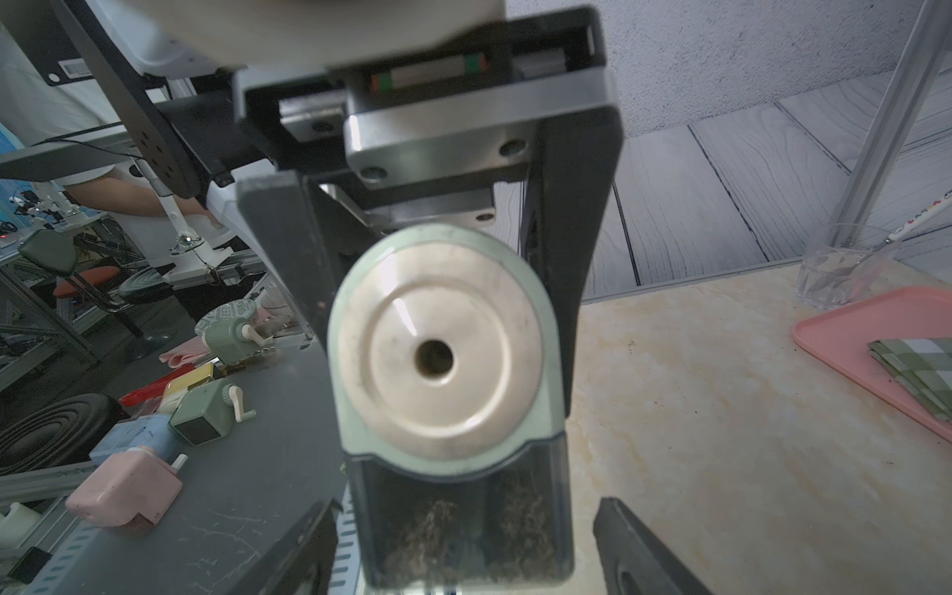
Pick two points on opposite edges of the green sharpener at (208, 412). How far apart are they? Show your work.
True size ≈ 8.2 cm
Edges: (193, 388), (223, 436)
Size in the image = √((223 − 193)² + (436 − 388)²) = 57 px
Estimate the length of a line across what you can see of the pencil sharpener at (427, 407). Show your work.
True size ≈ 5.5 cm
Edges: (337, 414), (563, 398)
Size in the image = √((563 − 337)² + (414 − 398)²) = 227 px
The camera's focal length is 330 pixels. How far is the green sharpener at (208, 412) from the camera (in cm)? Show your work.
Distance from the camera = focal length × true size ÷ size in the image = 330 × 8.2 ÷ 57 = 47.5 cm
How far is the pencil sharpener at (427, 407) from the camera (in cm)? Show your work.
Distance from the camera = focal length × true size ÷ size in the image = 330 × 5.5 ÷ 227 = 8.0 cm
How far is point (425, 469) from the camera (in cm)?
8.2
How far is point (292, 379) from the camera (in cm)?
56.5
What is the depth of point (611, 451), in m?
0.368
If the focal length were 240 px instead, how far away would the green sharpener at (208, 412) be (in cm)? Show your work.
Distance from the camera = focal length × true size ÷ size in the image = 240 × 8.2 ÷ 57 = 34.5 cm
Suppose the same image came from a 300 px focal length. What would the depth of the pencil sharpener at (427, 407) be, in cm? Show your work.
Distance from the camera = focal length × true size ÷ size in the image = 300 × 5.5 ÷ 227 = 7.3 cm
